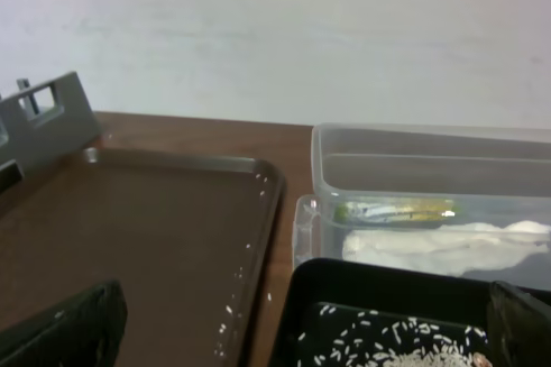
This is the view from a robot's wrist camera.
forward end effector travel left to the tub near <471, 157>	28.2 cm
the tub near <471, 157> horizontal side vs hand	right
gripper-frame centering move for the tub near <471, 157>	right by 17.7 cm; down by 6.5 cm
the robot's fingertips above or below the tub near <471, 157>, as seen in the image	below
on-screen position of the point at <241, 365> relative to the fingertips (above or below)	below
